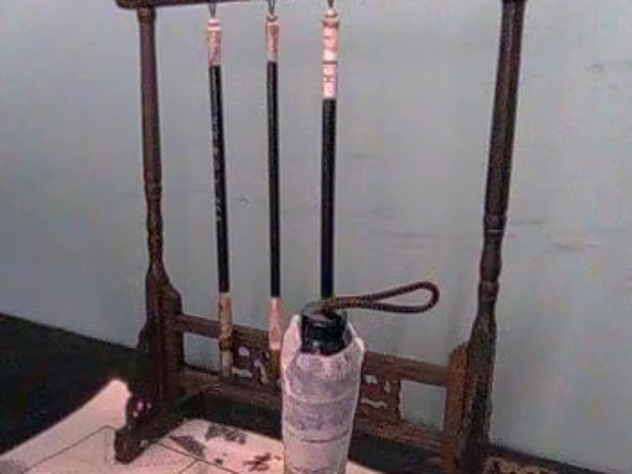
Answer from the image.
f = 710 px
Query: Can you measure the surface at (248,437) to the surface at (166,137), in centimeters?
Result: About 29.4 centimeters.
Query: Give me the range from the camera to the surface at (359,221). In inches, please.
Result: Close to 23.1 inches.
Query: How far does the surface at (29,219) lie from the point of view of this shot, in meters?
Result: Depth: 0.807 meters.
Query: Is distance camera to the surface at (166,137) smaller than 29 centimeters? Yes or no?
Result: no
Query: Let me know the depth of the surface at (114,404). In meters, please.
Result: Around 0.619 meters.
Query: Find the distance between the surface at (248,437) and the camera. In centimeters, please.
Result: The depth is 56.3 centimeters.
